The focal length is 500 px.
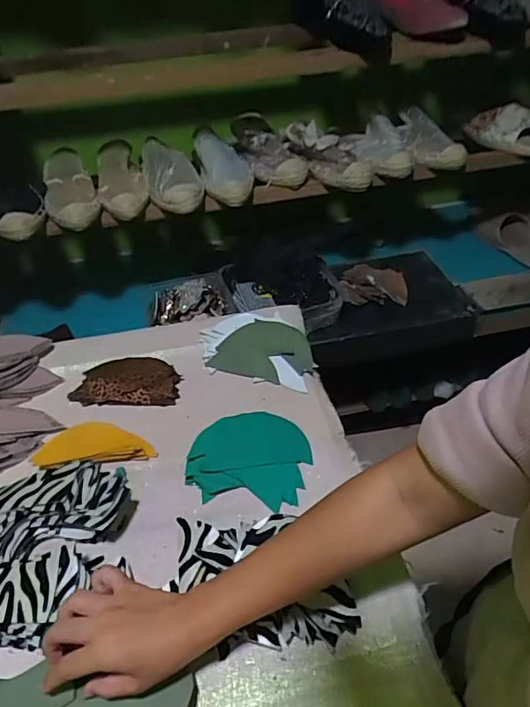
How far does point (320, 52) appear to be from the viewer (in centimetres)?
65.7

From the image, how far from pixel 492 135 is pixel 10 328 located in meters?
0.971

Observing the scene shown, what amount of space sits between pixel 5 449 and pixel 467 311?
79.1 centimetres

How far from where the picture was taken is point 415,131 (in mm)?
838

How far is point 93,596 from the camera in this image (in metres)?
0.408

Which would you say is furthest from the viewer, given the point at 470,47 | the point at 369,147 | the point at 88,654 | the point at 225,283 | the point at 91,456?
the point at 225,283

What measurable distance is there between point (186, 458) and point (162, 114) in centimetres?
58.6

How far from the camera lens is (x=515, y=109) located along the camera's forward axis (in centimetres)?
86.4

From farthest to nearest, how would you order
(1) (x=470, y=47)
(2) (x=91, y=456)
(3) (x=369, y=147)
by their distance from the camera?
(3) (x=369, y=147) → (1) (x=470, y=47) → (2) (x=91, y=456)

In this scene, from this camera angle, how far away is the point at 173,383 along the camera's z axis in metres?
0.670

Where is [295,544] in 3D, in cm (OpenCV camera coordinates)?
(2.3, 14.8, 38.5)

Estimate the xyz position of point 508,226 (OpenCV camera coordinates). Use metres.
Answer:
(0.550, -0.286, 1.121)

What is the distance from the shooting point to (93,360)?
27.58 inches

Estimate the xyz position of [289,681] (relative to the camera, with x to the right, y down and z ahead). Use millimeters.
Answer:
(22, 287, 435)

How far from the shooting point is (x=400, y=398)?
125.4cm

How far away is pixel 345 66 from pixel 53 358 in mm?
586

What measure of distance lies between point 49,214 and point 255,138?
0.350 meters

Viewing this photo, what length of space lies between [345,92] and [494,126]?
0.287m

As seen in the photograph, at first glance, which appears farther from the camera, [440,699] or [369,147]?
[369,147]

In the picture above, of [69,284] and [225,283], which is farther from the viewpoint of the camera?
[69,284]

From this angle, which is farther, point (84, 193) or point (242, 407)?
point (84, 193)

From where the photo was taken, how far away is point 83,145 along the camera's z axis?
0.892 metres

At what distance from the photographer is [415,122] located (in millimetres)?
836
